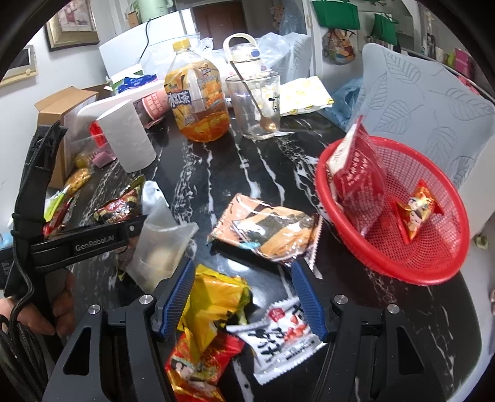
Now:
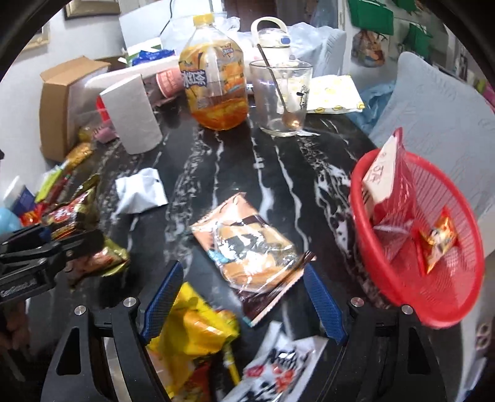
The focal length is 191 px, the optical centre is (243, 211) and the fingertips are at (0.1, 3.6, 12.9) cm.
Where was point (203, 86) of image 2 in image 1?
[188, 104]
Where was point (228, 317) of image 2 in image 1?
[242, 281]
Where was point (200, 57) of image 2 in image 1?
[183, 79]
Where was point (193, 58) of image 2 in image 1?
[176, 81]
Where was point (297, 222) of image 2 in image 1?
[282, 204]
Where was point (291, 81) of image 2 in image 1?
[264, 90]
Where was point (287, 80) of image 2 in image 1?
[260, 89]
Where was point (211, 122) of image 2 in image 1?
[199, 135]
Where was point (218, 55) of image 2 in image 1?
[198, 75]
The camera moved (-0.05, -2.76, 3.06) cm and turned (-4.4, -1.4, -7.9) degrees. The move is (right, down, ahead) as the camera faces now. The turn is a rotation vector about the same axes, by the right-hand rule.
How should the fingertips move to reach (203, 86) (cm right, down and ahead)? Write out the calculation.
Match in image 1: (188, 104)
Lens distortion: too large to triangulate
Estimated depth ≈ 22.3 cm
Right of the camera ≈ -5.6 cm
Down from the camera ≈ -17.7 cm
From the fingertips = (right, down, depth) − fingertips = (-5.6, -17.7, 22.3) − (0.1, 3.6, 12.9) = (-5.7, -21.3, 9.4) cm
Between the fingers? no
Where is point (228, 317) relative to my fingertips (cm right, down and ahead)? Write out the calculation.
Match in image 1: (242, 281)
Lens distortion: too large to triangulate
Estimated depth ≈ 11.8 cm
Right of the camera ≈ -1.0 cm
Down from the camera ≈ 7.4 cm
From the fingertips = (right, down, depth) − fingertips = (-1.0, 7.4, 11.8) − (0.1, 3.6, 12.9) = (-1.1, 3.8, -1.1) cm
Between the fingers? no
